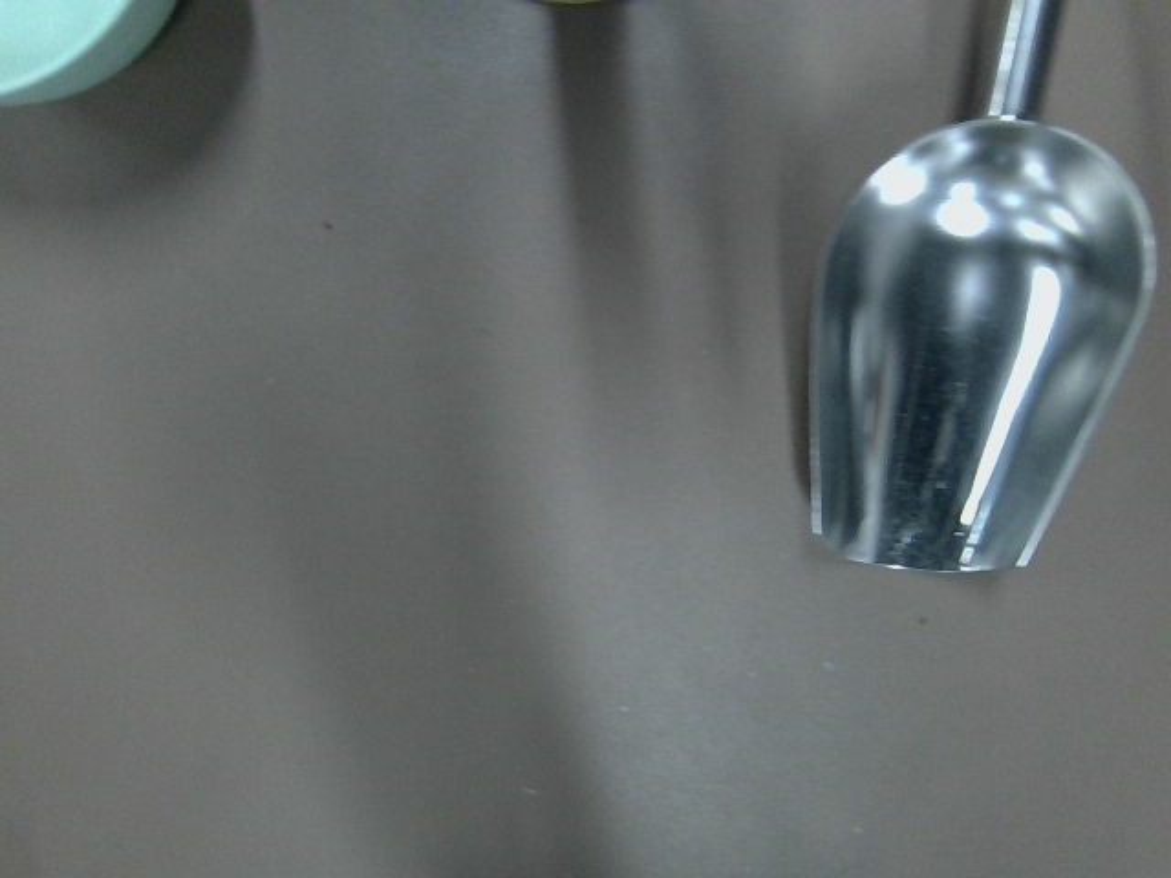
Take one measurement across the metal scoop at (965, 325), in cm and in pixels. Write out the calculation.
Physical size: about 14.4 cm
Edges: (856, 559), (1058, 130)
Size in pixels = sqrt((1058 - 856)^2 + (559 - 130)^2) = 474 px
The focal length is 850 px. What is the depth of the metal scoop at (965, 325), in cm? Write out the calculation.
Distance = focal length * physical size / size in pixels = 850 * 14.4 / 474 = 25.8 cm
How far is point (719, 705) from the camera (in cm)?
31.0
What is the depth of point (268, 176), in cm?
29.5
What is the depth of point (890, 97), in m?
0.288
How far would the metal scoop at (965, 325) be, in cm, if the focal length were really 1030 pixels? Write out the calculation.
Distance = focal length * physical size / size in pixels = 1030 * 14.4 / 474 = 31.3 cm
